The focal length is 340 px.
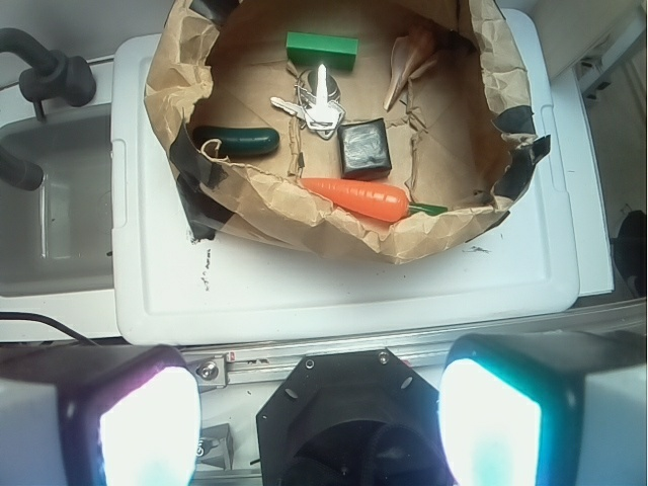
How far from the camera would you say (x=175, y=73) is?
202 mm

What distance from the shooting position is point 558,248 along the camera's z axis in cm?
28.7

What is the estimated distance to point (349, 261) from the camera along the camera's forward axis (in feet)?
0.955

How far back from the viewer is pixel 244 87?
303mm

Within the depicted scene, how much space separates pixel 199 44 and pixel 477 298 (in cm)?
29.0

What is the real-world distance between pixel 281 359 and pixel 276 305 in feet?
0.154

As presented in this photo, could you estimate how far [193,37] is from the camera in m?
0.207

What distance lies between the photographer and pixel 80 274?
12.03 inches

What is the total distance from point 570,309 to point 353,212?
21.8 cm

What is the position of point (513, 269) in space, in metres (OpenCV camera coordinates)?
(0.181, 0.019, 0.287)

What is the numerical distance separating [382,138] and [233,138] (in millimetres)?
125

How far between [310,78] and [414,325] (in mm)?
240

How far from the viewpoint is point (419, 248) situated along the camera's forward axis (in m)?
0.191

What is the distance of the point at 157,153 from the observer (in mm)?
305

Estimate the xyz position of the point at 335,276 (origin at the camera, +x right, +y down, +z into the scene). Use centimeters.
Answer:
(2.4, 2.5, 29.1)

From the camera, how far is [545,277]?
0.935 feet

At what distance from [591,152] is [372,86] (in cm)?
21.9

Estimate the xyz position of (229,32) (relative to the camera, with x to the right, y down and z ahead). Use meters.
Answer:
(-0.070, -0.192, 0.289)
